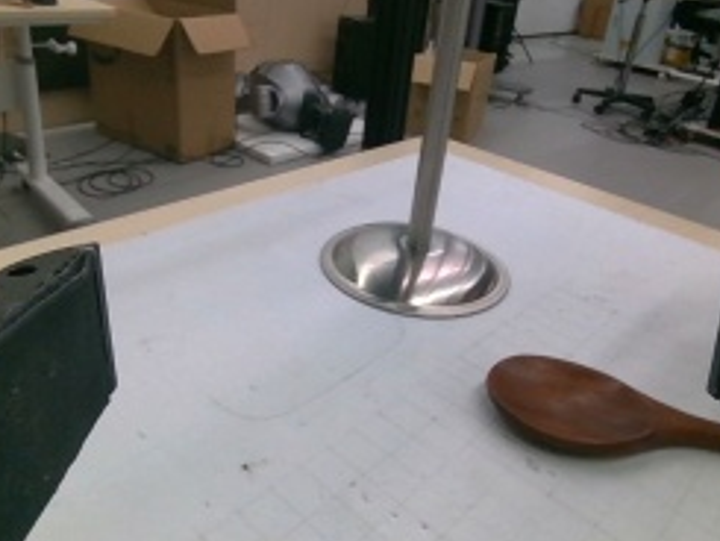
camera-to-pixel 280,39 distance (centimetres) = 319
camera-to-spoon located at 589,407 distance (centimetres) = 36
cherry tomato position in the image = not in this picture
pixel 271,136 z distance from camera (centimetres) = 264
